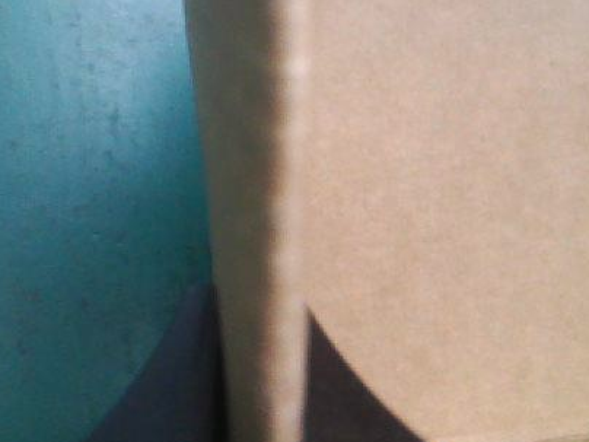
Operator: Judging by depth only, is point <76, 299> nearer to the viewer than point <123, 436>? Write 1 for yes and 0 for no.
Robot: 0
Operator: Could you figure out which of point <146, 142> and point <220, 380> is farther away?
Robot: point <146, 142>
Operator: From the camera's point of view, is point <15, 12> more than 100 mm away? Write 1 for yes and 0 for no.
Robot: 1
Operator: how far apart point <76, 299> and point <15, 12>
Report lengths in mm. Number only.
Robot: 112
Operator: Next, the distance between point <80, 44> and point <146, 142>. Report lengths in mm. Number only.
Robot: 45
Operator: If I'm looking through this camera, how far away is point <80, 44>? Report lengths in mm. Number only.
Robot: 267
